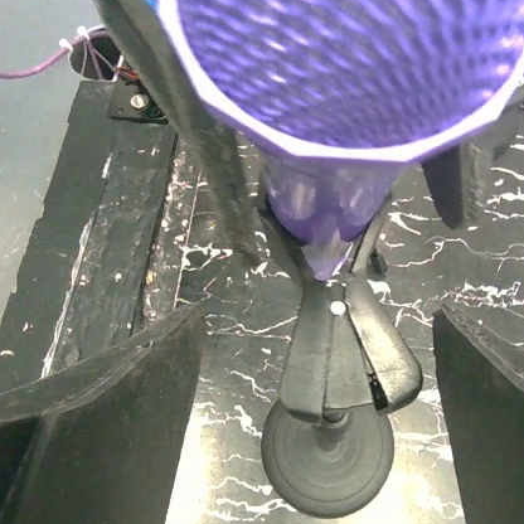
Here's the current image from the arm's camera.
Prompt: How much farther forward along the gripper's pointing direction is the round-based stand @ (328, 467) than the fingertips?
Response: Around 4.7cm to go.

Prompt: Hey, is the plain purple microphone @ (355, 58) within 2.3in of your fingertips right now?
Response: nope

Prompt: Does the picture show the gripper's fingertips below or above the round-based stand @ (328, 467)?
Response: In the picture, the gripper's fingertips are above the round-based stand @ (328, 467).

